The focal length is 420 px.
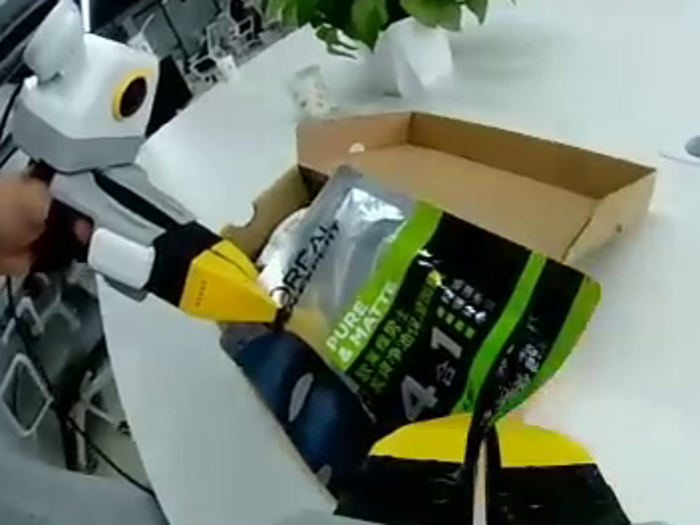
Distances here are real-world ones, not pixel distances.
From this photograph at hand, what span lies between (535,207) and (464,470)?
0.28 meters

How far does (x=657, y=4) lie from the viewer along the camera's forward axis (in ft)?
1.79

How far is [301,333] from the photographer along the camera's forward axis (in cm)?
19.3

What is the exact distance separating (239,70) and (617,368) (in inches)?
65.15

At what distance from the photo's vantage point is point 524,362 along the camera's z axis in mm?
109

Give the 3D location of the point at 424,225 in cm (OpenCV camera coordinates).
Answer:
(2.8, -1.4, 15.5)

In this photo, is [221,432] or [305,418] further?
[221,432]

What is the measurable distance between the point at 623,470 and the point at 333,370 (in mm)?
176

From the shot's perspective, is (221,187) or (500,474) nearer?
(500,474)

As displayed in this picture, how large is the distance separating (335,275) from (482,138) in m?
0.28

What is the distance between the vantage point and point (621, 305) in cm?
25.2

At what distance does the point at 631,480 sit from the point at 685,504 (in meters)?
0.04

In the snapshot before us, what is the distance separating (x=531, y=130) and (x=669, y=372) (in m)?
0.33

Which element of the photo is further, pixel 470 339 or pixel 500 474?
pixel 470 339

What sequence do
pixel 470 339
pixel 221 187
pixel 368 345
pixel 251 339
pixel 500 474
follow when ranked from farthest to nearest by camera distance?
pixel 221 187 → pixel 251 339 → pixel 368 345 → pixel 470 339 → pixel 500 474

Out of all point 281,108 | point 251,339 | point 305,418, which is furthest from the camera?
point 281,108

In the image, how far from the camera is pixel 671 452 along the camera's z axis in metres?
0.17

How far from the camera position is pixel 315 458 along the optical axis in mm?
176

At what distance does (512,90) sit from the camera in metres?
0.51

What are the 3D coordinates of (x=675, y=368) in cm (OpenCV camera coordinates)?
(20.0, 7.6, 20.3)

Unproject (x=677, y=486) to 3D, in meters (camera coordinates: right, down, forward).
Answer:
(0.170, 0.138, 0.160)

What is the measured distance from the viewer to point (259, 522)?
282 mm

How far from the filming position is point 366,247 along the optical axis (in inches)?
6.92
